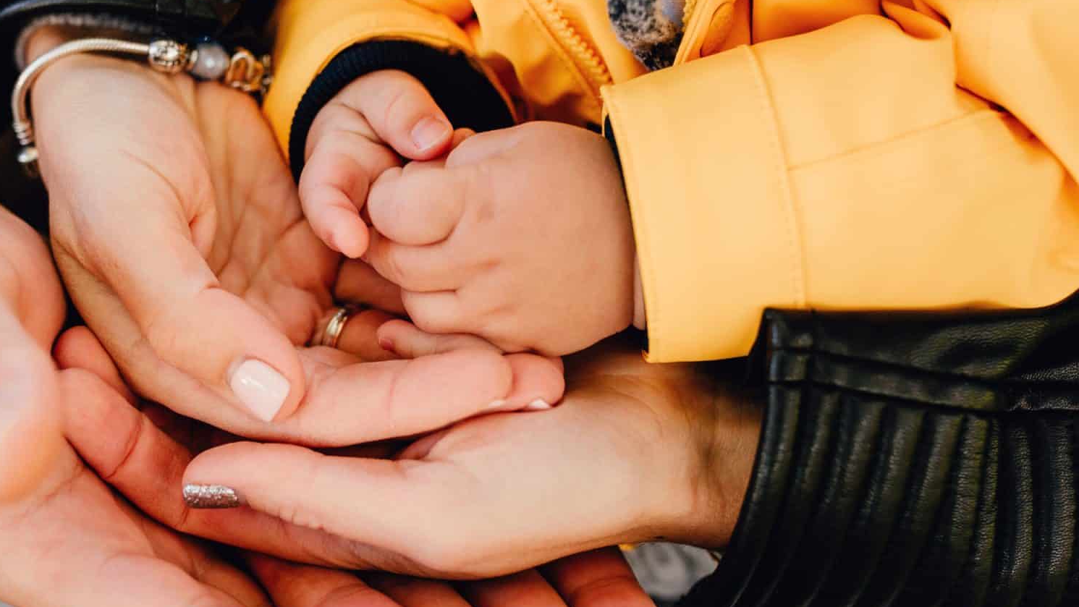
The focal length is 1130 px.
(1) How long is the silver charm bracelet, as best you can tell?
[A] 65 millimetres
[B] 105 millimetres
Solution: [A]
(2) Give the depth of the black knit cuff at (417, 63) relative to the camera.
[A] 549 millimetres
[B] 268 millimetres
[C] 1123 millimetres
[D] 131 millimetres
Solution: [B]
